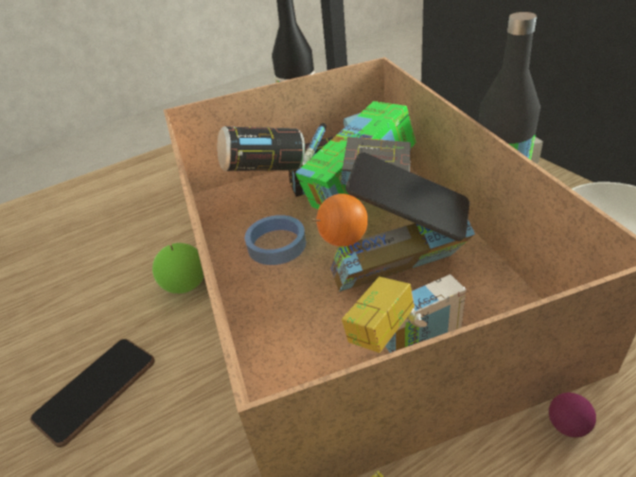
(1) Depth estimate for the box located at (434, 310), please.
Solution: 0.580 metres.
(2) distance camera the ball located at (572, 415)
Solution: 0.490 metres.
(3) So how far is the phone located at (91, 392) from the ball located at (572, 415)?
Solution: 0.531 metres.
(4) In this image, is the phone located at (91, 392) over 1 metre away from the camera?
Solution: No.
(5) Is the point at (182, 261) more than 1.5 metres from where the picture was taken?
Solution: No.
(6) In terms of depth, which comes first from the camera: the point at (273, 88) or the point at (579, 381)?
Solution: The point at (579, 381).
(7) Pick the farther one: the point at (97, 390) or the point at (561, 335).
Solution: The point at (97, 390).
